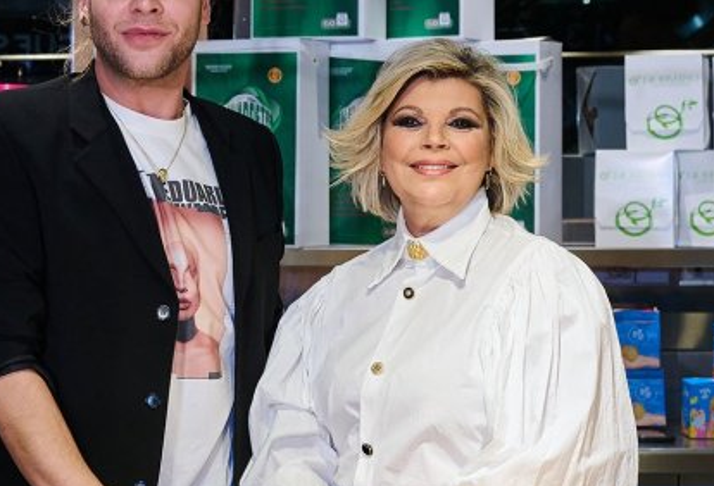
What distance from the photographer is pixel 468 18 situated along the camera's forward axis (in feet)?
12.2

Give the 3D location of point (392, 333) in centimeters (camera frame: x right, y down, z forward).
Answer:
(5, 13, 217)

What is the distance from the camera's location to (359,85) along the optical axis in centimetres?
369

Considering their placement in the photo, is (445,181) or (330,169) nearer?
(445,181)

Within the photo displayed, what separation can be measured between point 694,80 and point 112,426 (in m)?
2.06

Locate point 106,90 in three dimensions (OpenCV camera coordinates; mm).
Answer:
(-387, -235, 2387)

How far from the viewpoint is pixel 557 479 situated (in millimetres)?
1928

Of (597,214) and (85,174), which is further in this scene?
(597,214)

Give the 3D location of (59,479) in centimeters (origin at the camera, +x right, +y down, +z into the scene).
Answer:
(-41, 33, 215)

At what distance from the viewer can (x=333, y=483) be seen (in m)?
2.17

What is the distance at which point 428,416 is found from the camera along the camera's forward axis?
6.78ft

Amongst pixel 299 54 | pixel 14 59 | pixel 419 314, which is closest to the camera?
pixel 419 314

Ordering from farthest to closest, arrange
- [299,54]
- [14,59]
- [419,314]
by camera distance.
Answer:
[14,59]
[299,54]
[419,314]

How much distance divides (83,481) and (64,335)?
228 millimetres

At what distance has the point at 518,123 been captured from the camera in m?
2.28

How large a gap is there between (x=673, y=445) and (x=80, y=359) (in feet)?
6.25

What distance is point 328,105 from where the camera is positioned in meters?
3.68

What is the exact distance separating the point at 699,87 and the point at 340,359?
74.6 inches

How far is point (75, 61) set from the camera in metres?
4.01

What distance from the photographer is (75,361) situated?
2260mm

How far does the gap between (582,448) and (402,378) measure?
0.27 m

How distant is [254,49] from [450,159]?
150cm

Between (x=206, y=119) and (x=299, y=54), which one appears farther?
(x=299, y=54)
